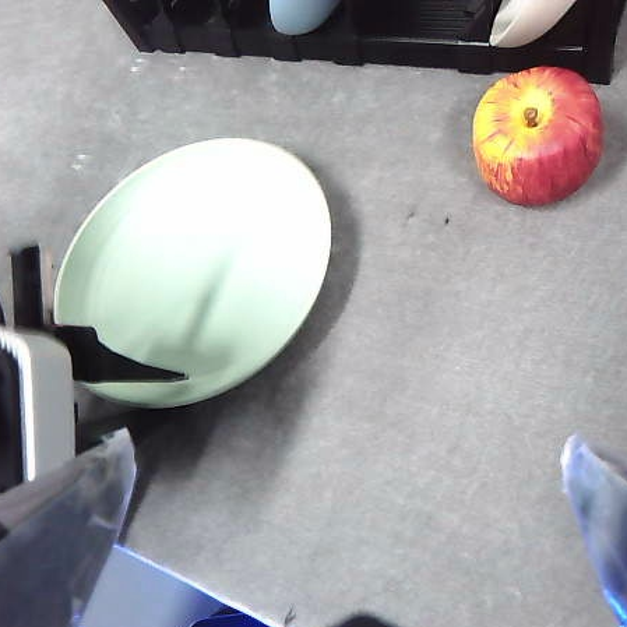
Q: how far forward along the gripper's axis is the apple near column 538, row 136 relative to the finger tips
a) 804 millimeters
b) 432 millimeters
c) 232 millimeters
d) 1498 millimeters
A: c) 232 millimeters
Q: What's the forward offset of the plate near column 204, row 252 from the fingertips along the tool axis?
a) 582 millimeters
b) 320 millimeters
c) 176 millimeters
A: b) 320 millimeters
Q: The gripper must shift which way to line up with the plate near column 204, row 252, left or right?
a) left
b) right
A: a) left
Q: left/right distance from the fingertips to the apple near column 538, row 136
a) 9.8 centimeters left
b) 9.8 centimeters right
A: b) 9.8 centimeters right
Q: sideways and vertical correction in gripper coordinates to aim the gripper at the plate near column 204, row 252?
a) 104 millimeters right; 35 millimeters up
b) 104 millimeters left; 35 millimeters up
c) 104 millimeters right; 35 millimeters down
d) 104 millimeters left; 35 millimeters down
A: d) 104 millimeters left; 35 millimeters down
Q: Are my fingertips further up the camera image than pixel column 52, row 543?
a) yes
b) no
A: a) yes
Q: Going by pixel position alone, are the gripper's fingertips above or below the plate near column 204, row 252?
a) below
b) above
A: a) below
